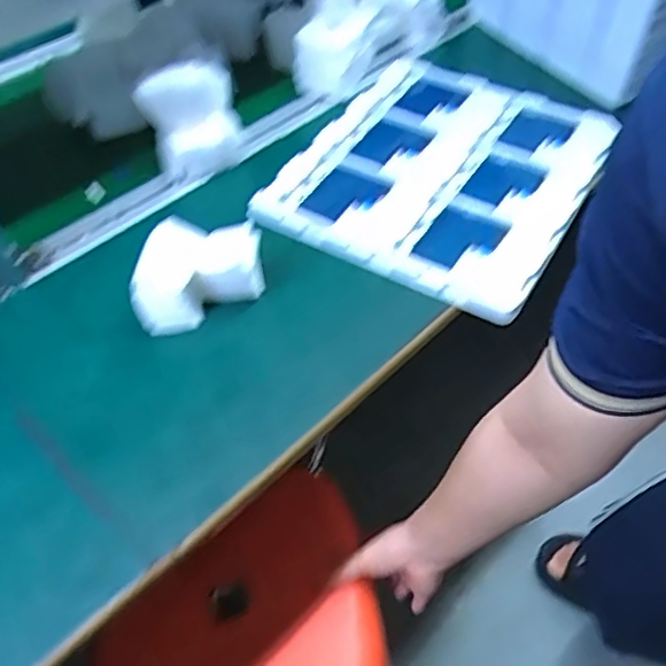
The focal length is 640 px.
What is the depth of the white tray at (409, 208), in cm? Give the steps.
Opposite edges: (248, 214), (616, 122)
True size ≈ 39.9 cm
Size in the image = √((616 − 248)² + (214 − 122)²) = 379 px
Distance from the camera = focal length × true size / size in the image = 640 × 39.9 / 379 = 67.4 cm
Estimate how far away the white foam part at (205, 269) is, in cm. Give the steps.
Opposite edges: (129, 283), (265, 283)
True size ≈ 11.8 cm
Size in the image = 265 − 129 = 136 px
Distance from the camera = focal length × true size / size in the image = 640 × 11.8 / 136 = 55.5 cm
